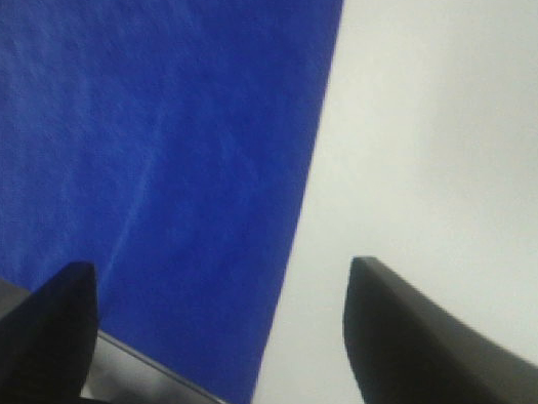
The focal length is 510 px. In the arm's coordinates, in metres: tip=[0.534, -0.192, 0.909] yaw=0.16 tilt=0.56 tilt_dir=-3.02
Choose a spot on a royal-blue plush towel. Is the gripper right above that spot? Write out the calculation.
Royal-blue plush towel: pixel (127, 84)
Spot straight below the gripper: (388, 130)
Gap right in the image ~ -0.160 m
Gap up in the image ~ 0.008 m
Image right, in the arm's axes = (cos(yaw), sin(yaw)) = (cos(0.16), sin(0.16)) = (0.987, 0.159)
Image up, in the arm's axes = (-sin(yaw), cos(yaw)) = (-0.159, 0.987)
Move = gap right * image right + gap up * image up = -0.160 * (0.987, 0.159) + 0.008 * (-0.159, 0.987) = (-0.159, -0.018) m
Goal = tip + move = (0.534, -0.192) + (-0.159, -0.018) = (0.375, -0.210) m
Distance to move = sqrt((-0.159)**2 + (-0.018)**2) = 0.160 m
Lined up (within 0.02 m)? 0.160 >= 0.02, so no
